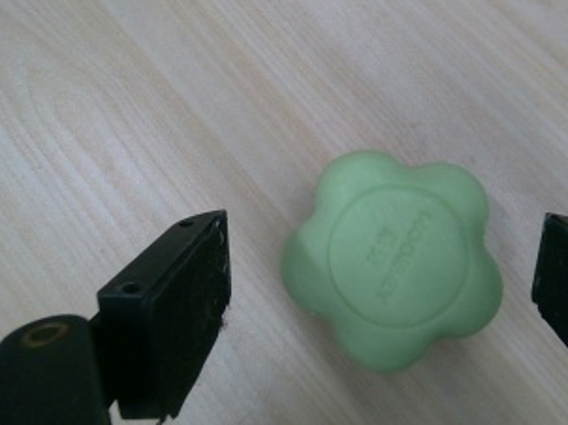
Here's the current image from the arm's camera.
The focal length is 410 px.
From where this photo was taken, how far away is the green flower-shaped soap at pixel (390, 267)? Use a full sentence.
Measured from the camera, the green flower-shaped soap at pixel (390, 267) is 11.2 centimeters away.
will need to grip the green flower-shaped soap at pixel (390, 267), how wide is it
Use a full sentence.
The breadth of the green flower-shaped soap at pixel (390, 267) is about 6.1 centimeters.
